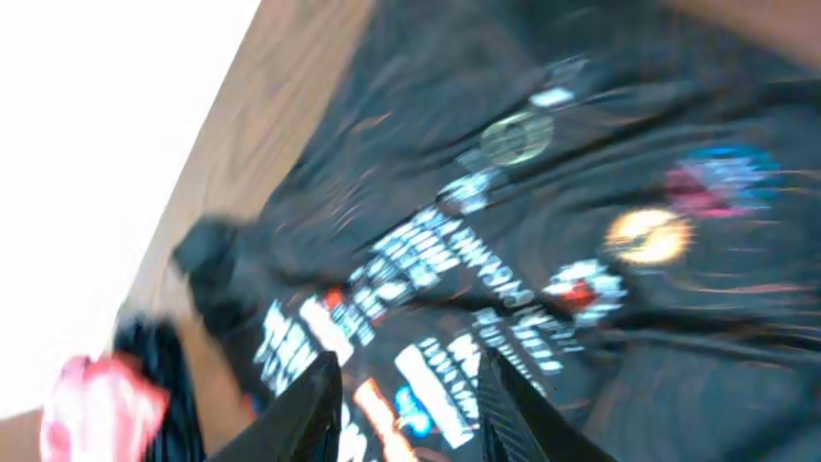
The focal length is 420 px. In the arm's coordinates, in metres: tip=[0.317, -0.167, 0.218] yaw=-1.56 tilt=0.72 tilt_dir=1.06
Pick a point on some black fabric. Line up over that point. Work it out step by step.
Black fabric: pixel (468, 193)
Spot straight below the gripper: (615, 257)
Offset right in the image ≈ -0.113 m
Offset up in the image ≈ 0.041 m
Image right, in the arm's axes = (cos(yaw), sin(yaw)) = (cos(-1.56), sin(-1.56)) = (0.011, -1.000)
Image up, in the arm's axes = (-sin(yaw), cos(yaw)) = (1.000, 0.011)
Move = offset right · image right + offset up · image up = -0.113 · (0.011, -1.000) + 0.041 · (1.000, 0.011) = (0.040, 0.113) m
Target = tip + move = (0.317, -0.167) + (0.040, 0.113) = (0.357, -0.054) m
Length of the move = √(0.040² + 0.113²) = 0.120 m
Lined up before the move (within 0.02 m)? 0.120 ≥ 0.02, so no
